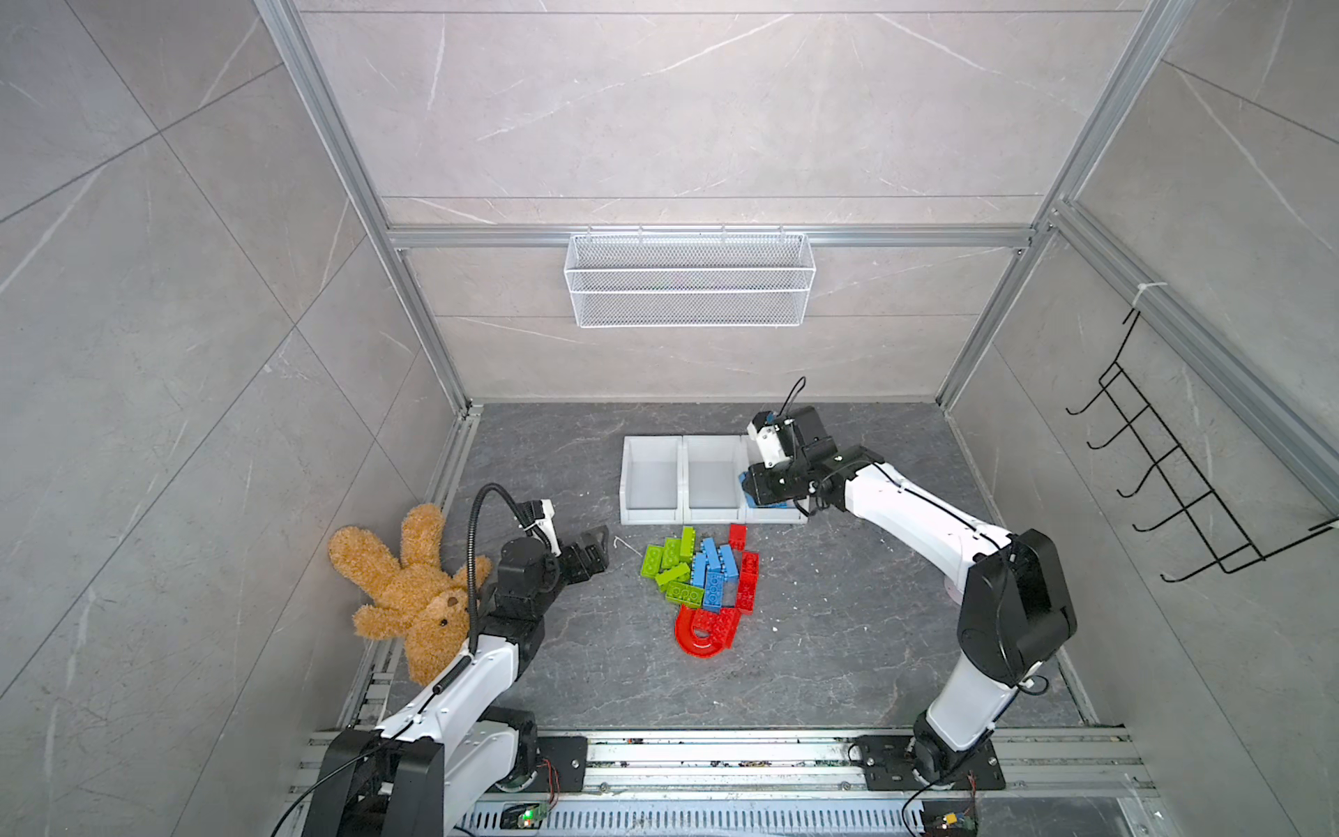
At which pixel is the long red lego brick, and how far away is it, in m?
(750, 568), 0.920 m
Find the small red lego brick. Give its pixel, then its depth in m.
(738, 533), 0.983 m
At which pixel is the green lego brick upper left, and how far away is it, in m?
(653, 555), 0.970 m
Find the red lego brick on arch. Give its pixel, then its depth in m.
(724, 624), 0.857 m
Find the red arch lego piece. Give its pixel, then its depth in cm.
(706, 649), 86.2 cm
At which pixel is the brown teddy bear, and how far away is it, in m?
(422, 605), 0.823 m
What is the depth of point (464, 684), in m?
0.52
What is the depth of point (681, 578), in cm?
92.8
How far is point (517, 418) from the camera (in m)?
1.21
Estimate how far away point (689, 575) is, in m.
0.93
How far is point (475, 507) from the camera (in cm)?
64.2
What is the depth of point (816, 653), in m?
0.86
